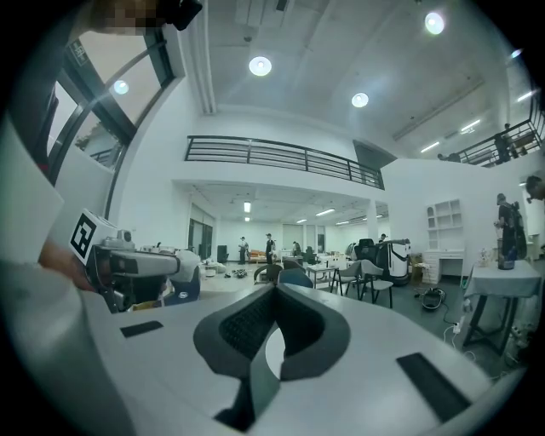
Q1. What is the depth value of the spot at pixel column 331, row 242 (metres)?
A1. 7.08 m

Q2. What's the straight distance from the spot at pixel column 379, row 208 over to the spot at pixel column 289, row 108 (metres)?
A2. 6.20 m

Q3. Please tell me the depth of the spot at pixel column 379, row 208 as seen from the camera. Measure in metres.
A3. 5.54 m

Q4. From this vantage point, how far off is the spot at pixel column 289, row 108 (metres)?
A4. 3.89 m

